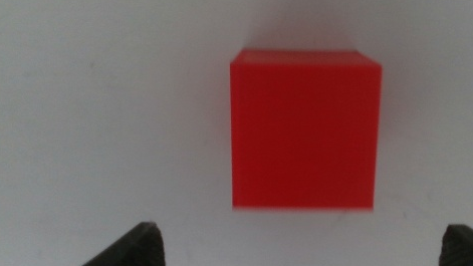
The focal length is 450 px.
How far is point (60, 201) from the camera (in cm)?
20.7
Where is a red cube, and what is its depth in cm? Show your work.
Position in the image: (304, 127)
Opposite edges: (231, 127), (378, 131)
Span in the image = sqrt((378 - 231)^2 + (131 - 127)^2) = 147 px
True span ≈ 5.0 cm
Distance from the camera = focal length * true span / span in the image = 450 * 5.0 / 147 = 15.3 cm
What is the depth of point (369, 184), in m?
0.160
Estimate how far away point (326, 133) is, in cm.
14.9
